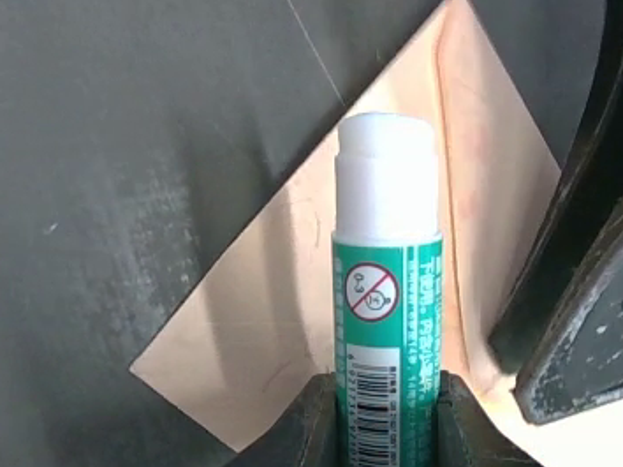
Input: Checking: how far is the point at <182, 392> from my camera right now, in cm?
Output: Estimated at 13.5 centimeters.
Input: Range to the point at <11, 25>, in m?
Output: Around 0.124 meters.
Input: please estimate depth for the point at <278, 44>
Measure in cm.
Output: About 15.0 centimeters.
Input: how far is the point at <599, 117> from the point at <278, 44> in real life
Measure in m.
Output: About 0.076 meters.
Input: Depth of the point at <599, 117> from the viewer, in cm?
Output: About 15.9 centimeters from the camera.
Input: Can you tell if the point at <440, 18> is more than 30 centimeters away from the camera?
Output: no
